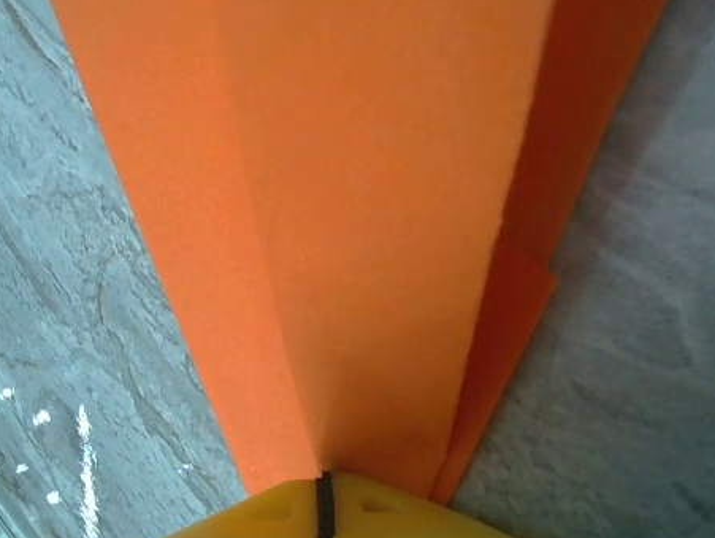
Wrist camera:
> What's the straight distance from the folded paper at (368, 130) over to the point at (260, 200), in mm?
about 21mm
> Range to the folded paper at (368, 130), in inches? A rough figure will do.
about 3in
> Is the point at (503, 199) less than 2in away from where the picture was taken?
nope
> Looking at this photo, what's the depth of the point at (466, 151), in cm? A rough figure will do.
about 6cm
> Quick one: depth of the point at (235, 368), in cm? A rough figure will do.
about 10cm
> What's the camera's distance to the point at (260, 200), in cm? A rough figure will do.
about 8cm
